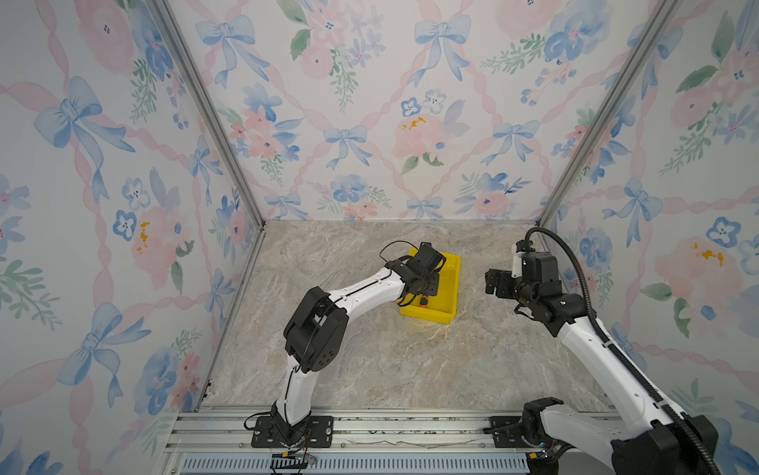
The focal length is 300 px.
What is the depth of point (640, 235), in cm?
78.8
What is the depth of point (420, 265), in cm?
71.4
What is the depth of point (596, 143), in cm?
94.4
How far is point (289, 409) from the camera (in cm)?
61.3
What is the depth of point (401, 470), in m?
0.713
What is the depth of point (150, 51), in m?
0.686
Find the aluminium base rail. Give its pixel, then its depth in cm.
(367, 441), 74.8 cm
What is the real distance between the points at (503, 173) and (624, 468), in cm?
90.3
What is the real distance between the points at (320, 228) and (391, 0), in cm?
76.1
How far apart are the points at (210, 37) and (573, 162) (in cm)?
115.6
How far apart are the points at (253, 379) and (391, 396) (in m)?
0.394
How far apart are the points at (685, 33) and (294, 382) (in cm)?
115.3
